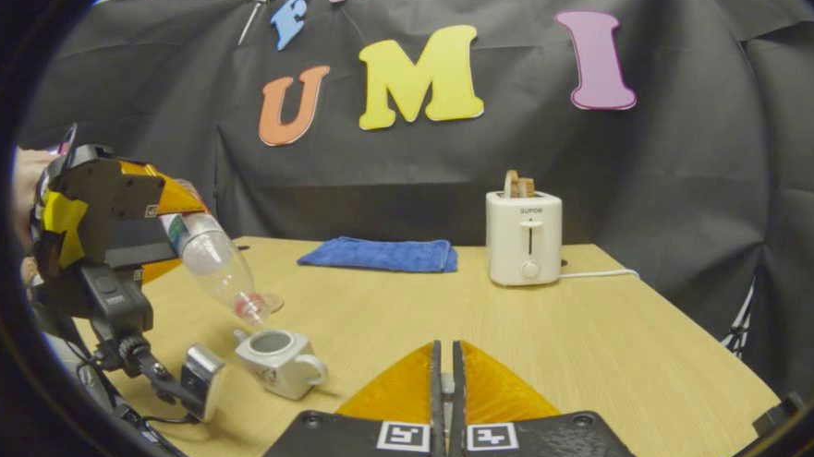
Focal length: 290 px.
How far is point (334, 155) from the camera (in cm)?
80.2
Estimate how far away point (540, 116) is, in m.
0.606
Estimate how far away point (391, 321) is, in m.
0.365
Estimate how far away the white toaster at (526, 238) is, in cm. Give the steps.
Real size: about 12.5 cm
Opposite edges: (486, 238), (561, 238)
Apparent size = 561 - 486 = 75 px
Depth = focal length * real size / apparent size = 290 * 12.5 / 75 = 48.3 cm
